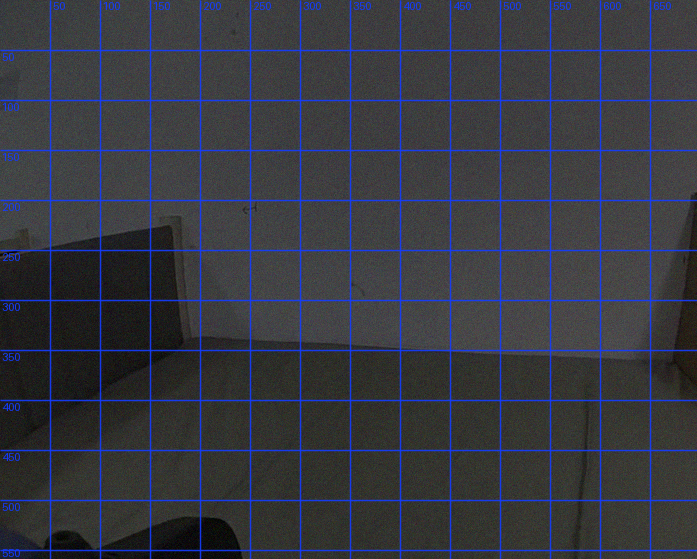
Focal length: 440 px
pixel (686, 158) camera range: 89.9 cm
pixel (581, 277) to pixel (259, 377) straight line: 86.3 cm
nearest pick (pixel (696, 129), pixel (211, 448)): pixel (211, 448)
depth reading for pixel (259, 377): 105.3 cm
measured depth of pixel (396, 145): 114.0 cm
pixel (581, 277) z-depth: 105.2 cm
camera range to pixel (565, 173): 101.9 cm
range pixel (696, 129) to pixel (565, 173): 39.9 cm
